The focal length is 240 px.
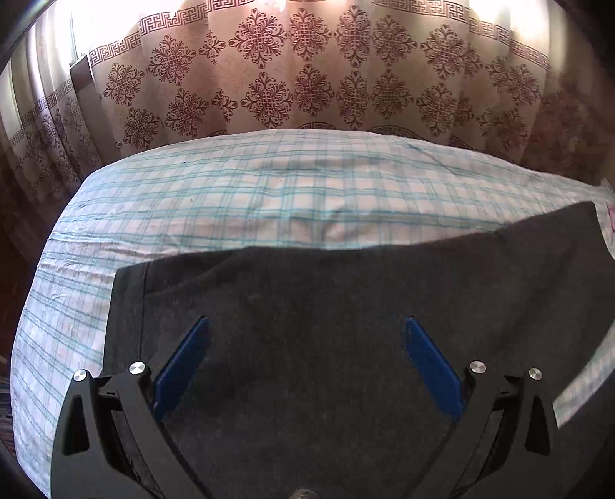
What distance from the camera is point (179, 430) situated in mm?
103

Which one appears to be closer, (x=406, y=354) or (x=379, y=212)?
(x=406, y=354)

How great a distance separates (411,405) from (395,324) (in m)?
0.06

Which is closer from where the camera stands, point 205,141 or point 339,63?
point 205,141

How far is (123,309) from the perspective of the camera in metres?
0.15

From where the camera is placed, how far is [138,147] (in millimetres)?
496

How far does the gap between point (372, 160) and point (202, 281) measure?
0.771 feet

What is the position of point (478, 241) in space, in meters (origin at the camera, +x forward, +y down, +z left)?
(0.199, -0.012, -0.181)

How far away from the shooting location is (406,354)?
142 millimetres

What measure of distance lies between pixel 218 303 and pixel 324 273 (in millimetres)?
83

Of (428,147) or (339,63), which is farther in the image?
(339,63)

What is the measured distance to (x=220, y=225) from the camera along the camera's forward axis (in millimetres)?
221

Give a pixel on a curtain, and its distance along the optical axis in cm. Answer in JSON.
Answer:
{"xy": [307, 77], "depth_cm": 45.2}

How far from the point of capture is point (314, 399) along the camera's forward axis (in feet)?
0.41

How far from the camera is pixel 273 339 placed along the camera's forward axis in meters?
0.15

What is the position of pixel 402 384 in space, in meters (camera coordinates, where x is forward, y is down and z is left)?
(0.129, 0.087, -0.064)

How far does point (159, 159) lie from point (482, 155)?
529mm

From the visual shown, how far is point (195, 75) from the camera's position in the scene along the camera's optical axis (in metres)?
0.41

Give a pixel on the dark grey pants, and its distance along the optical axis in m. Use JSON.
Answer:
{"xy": [327, 307], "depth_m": 0.164}
